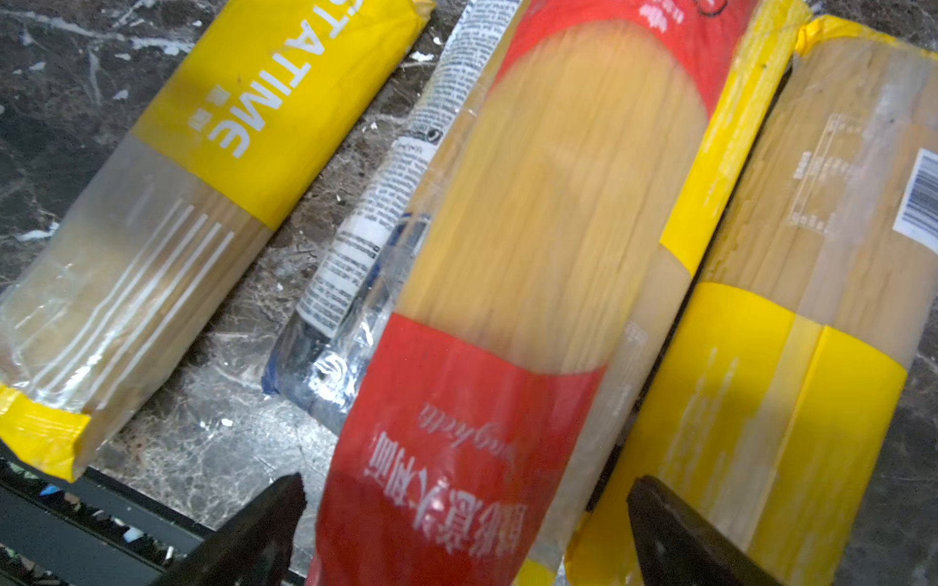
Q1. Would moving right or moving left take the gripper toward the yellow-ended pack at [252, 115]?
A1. left

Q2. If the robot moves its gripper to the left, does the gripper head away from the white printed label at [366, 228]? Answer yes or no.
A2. no

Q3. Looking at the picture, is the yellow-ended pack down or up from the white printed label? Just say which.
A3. up

